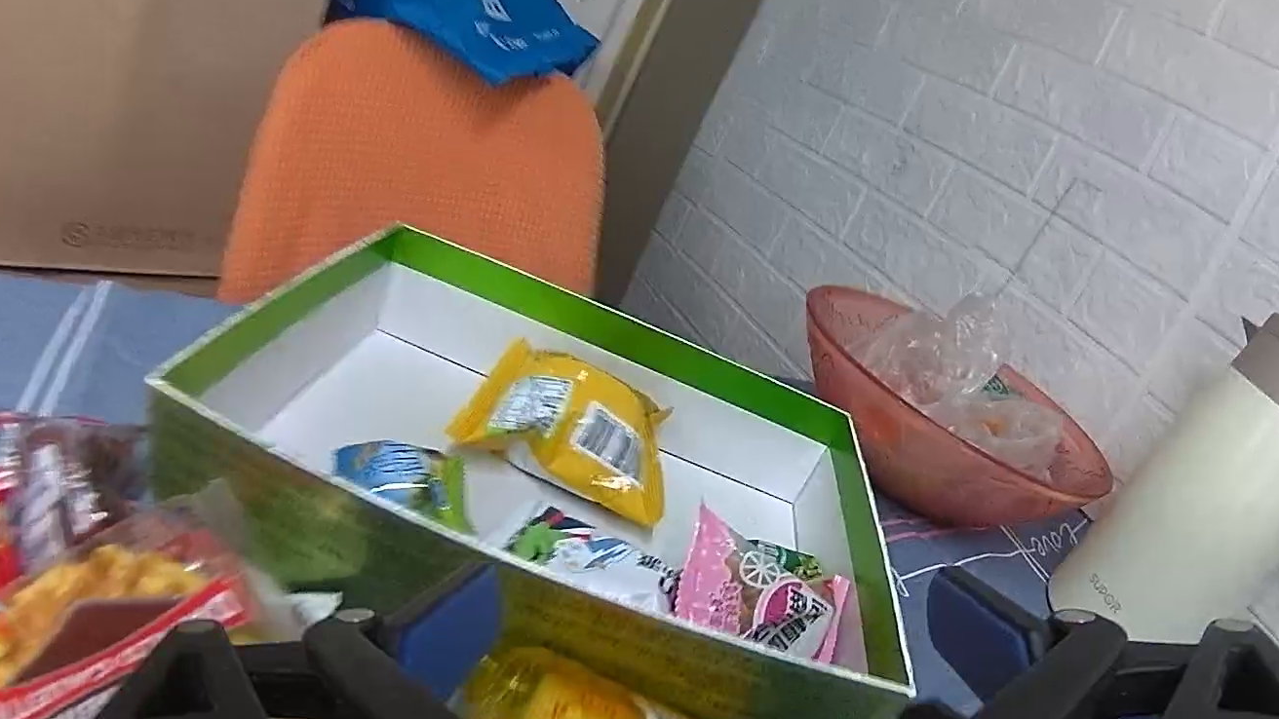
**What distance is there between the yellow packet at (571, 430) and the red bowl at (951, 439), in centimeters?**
20.6cm

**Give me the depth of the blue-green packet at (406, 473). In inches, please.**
10.3in

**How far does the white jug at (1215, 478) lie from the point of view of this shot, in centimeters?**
35.7cm

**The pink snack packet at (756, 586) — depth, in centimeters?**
25.2cm

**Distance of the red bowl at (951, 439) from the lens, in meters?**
0.386m

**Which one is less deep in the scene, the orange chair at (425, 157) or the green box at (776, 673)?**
The green box

